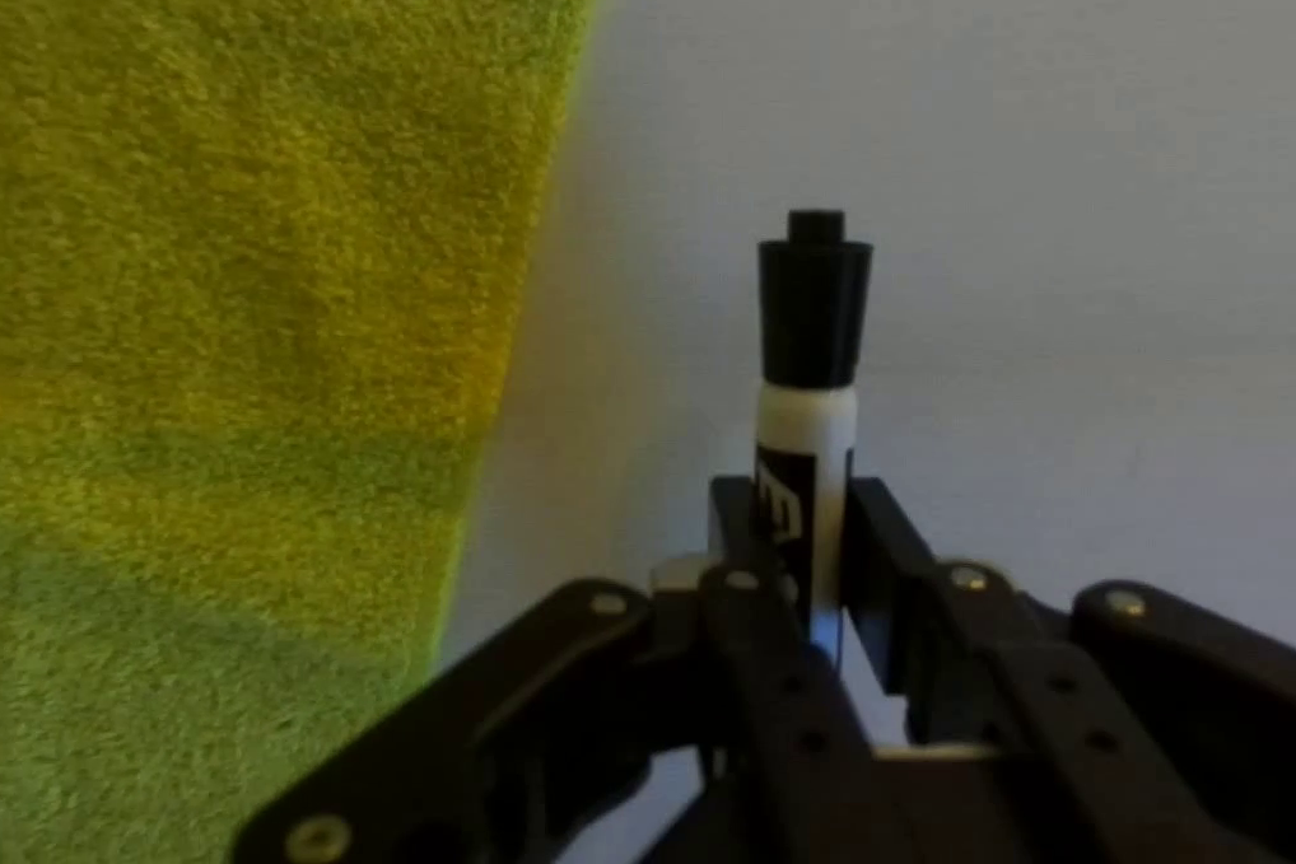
<question>Is the yellow-green towel at <131, 267> closer to the image's left edge than to its right edge?</question>
<answer>Yes.</answer>
<question>Does a rightward nudge carry the yellow-green towel at <131, 267> toward the centre or away from the centre of the image?</question>
<answer>Toward the centre.</answer>
